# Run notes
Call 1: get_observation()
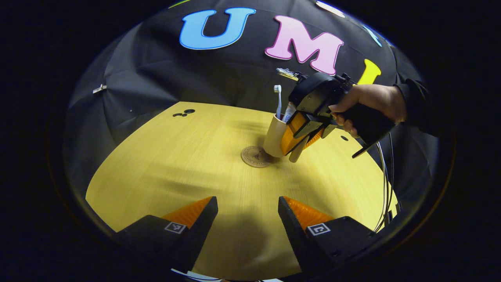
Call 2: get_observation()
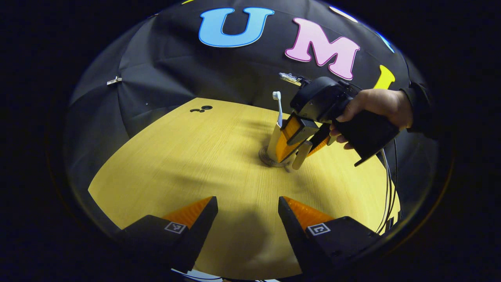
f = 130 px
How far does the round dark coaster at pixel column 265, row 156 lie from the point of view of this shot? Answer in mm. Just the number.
327
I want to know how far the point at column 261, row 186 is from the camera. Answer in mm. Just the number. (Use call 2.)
259
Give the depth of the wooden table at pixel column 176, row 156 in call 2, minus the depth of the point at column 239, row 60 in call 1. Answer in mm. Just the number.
-133
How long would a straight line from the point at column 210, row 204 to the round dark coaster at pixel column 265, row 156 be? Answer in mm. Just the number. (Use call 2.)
223
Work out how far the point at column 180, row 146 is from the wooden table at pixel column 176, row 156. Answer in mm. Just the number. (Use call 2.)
44
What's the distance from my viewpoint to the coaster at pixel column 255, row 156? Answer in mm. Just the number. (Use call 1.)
344
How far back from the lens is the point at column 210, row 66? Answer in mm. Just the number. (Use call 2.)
452
